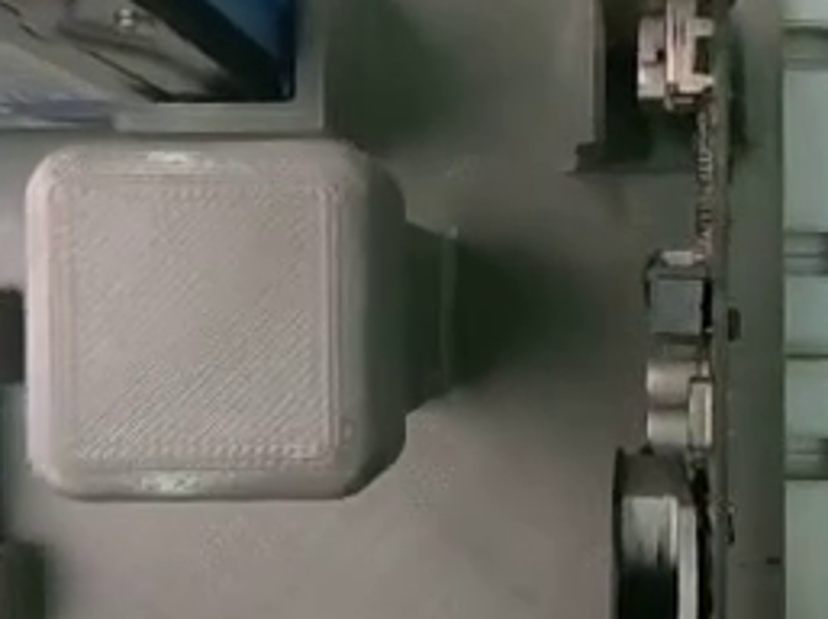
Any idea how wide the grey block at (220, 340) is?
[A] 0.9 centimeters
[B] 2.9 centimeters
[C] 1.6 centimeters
[B] 2.9 centimeters
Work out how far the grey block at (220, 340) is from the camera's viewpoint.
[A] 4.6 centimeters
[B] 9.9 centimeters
[B] 9.9 centimeters
